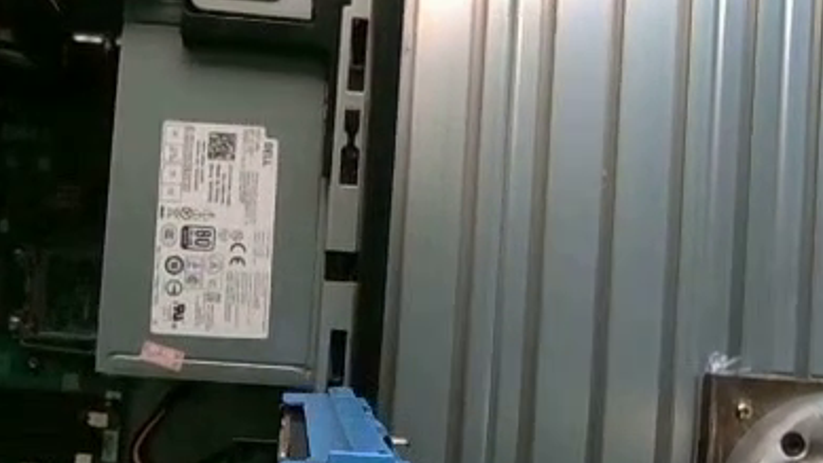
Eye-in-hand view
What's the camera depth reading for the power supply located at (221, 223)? 30.4 centimetres
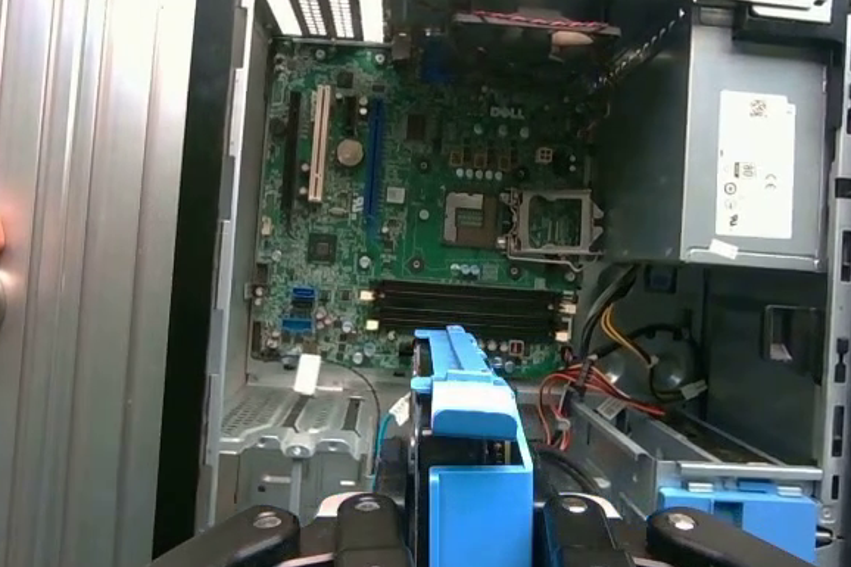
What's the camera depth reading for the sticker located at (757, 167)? 31.2 centimetres
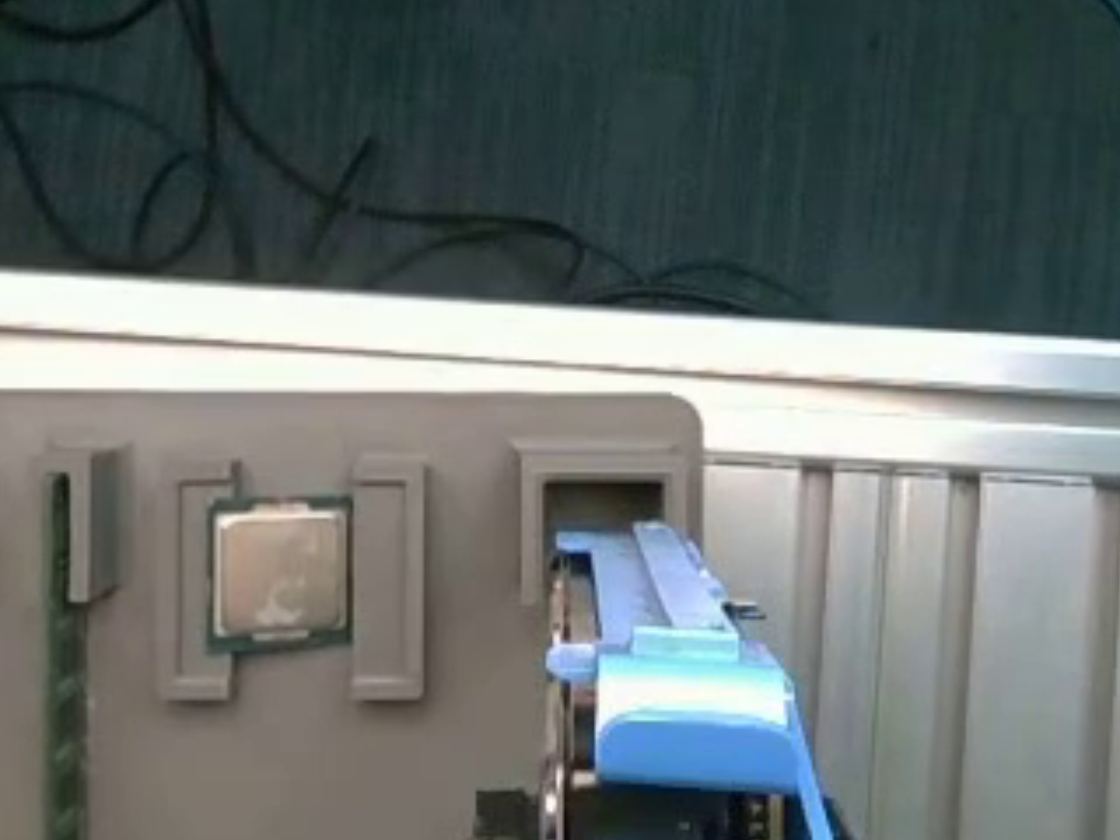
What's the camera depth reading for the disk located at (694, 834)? 13.0 centimetres
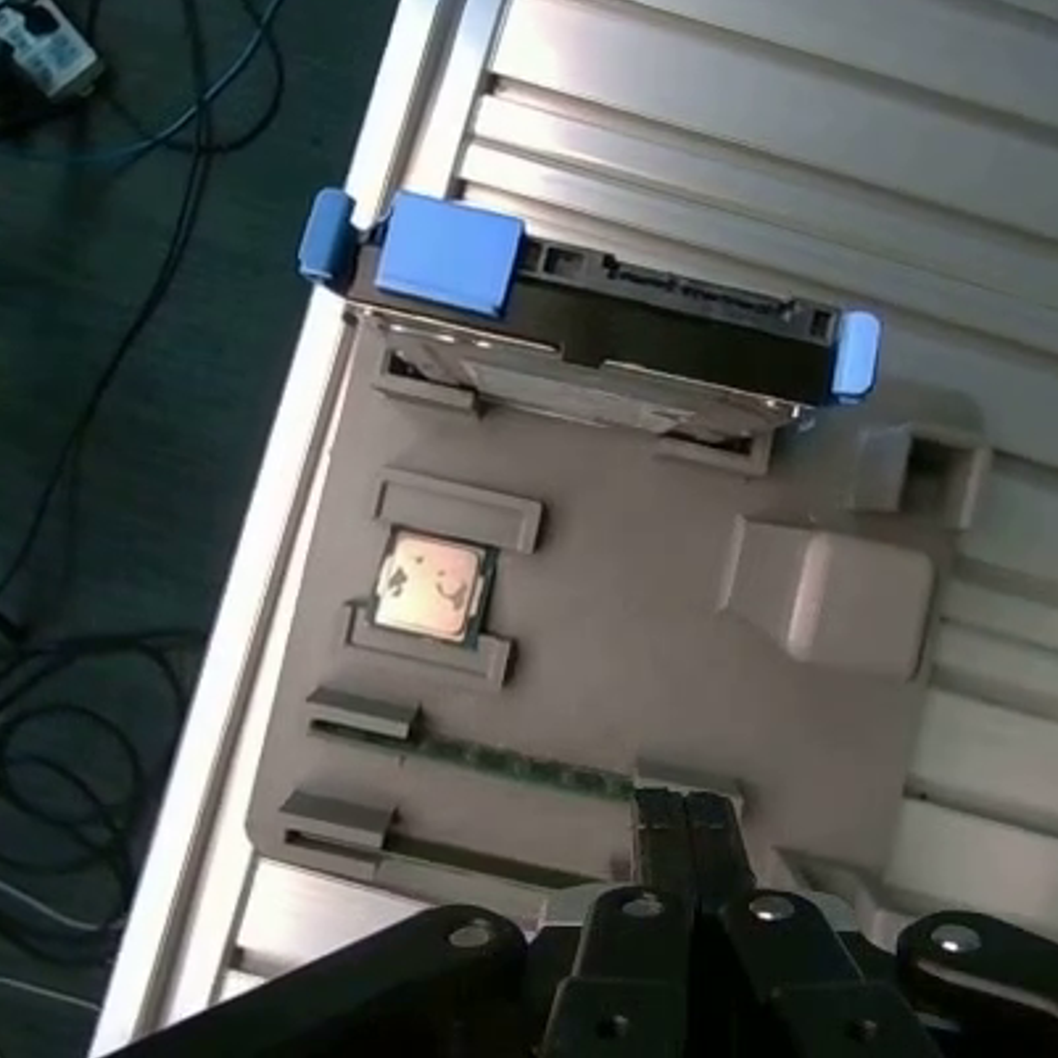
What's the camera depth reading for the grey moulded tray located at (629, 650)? 35.9 centimetres
